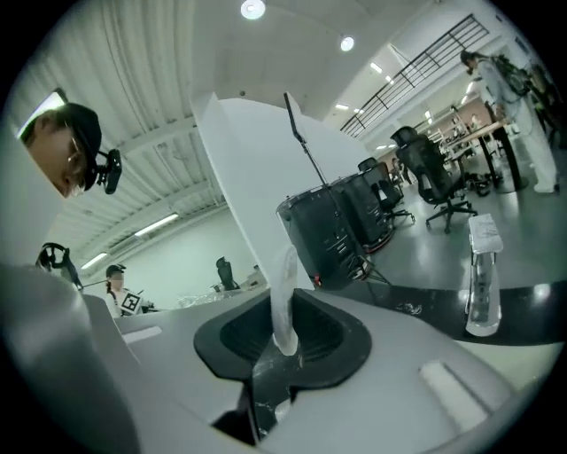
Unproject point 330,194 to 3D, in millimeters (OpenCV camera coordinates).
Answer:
(433, -278, 1229)

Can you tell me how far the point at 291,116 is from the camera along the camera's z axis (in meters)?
0.84

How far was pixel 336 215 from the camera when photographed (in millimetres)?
1214

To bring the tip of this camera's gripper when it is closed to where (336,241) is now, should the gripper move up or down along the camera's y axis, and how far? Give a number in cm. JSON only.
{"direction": "down", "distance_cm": 10.9}

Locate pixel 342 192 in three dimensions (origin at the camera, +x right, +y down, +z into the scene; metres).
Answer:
(0.703, -0.382, 1.565)

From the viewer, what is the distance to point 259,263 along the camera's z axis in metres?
0.79

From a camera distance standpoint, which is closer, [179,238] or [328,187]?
[328,187]

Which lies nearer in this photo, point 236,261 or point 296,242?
point 296,242

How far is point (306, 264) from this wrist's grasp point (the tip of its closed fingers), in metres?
1.14

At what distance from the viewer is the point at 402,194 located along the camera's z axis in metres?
1.70

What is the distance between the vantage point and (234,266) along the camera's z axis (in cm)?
384.5

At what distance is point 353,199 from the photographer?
5.018 ft

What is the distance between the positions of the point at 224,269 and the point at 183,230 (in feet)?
7.49

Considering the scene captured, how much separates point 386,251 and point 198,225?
4.50 meters

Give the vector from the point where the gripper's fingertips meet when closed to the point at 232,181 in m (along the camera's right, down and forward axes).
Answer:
(-0.334, -0.325, 0.698)

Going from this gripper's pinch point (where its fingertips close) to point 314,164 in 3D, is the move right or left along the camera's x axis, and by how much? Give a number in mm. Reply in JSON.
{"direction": "right", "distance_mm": 230}

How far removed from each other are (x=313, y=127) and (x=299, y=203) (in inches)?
97.12

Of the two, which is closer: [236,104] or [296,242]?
[296,242]

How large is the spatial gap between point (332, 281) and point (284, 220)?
0.70 m

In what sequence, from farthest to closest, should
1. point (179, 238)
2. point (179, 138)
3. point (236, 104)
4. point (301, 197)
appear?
point (179, 238) → point (236, 104) → point (179, 138) → point (301, 197)

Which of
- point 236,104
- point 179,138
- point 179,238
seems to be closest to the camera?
point 179,138

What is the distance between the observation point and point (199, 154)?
73.22 inches

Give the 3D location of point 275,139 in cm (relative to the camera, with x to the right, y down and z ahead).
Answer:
(-17.4, -137.5, 197.8)

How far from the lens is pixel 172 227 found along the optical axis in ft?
10.54

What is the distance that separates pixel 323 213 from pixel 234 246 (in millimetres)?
3506

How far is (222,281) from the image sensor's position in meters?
2.16

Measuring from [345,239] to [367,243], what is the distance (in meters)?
0.56
